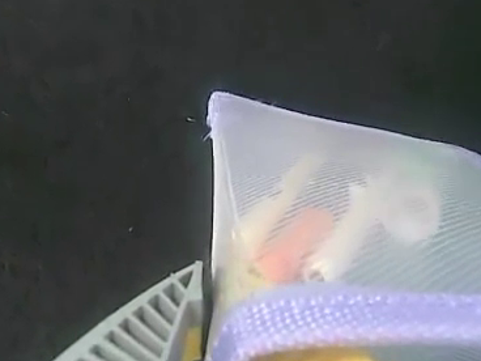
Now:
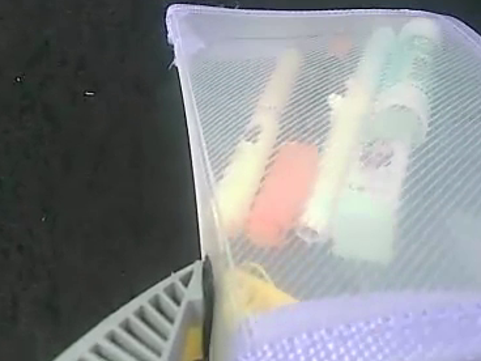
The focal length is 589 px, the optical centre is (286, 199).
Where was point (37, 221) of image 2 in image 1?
[112, 225]
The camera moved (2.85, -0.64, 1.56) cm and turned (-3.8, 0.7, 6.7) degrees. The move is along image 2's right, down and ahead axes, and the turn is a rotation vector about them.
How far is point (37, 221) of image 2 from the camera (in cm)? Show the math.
Match in image 1: (112, 225)
Lens distortion: small
Without the rotation = (112, 225) rotated by (3.8, -0.7, -6.7) degrees = (106, 207)
Shift in x = 106 - 37 = 69 px
Pixels from centre = 106 - 286 = -180 px
Depth = (focal length * move right - pixels from centre * move ahead) / shift = (589 * 2.85 - (-180) * 1.56) / 69 = (1678.65 - (-280.8)) / 69 = 1959.45 / 69 = 28.4 cm
